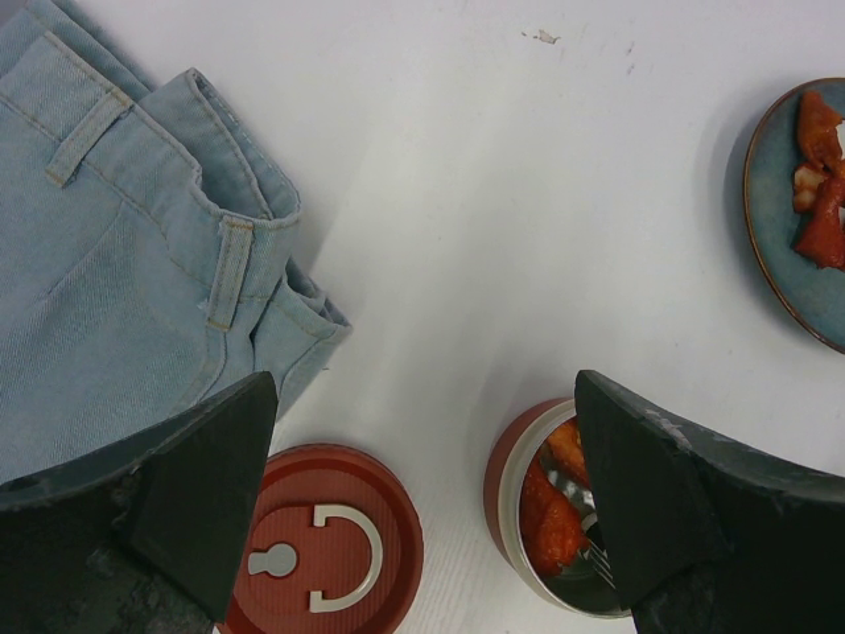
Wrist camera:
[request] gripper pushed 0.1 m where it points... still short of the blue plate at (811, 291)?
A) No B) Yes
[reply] B
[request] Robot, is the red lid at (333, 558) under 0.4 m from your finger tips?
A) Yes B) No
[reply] A
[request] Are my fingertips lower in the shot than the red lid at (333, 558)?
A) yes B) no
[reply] B
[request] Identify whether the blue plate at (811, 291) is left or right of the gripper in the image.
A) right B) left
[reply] A
